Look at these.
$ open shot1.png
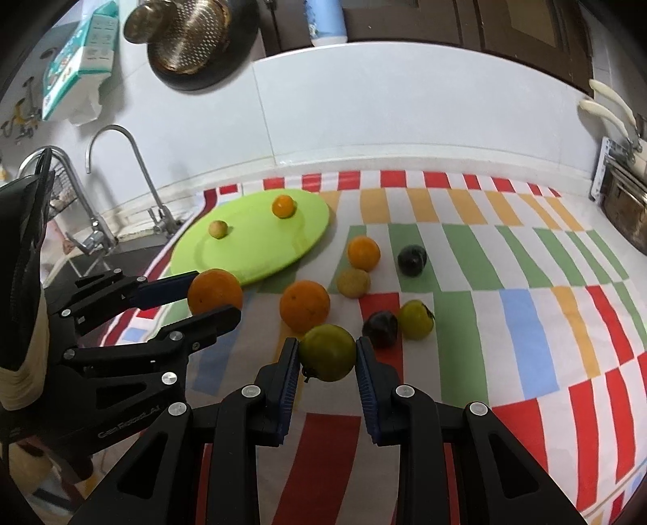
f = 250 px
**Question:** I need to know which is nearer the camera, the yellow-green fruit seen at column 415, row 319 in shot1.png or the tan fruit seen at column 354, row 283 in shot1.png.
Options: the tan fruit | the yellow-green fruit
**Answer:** the yellow-green fruit

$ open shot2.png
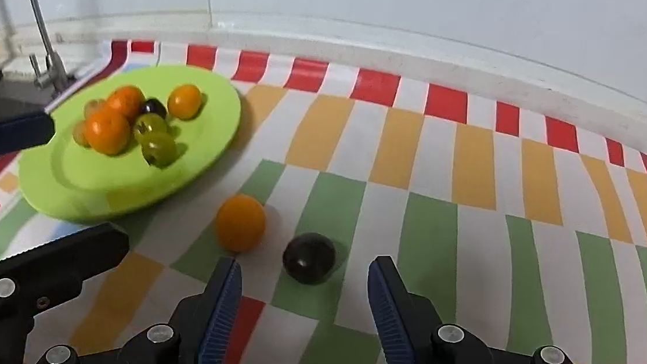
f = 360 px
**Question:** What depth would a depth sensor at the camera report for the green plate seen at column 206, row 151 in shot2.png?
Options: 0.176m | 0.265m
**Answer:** 0.265m

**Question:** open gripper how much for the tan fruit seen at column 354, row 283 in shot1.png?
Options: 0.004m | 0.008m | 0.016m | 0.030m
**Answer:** 0.030m

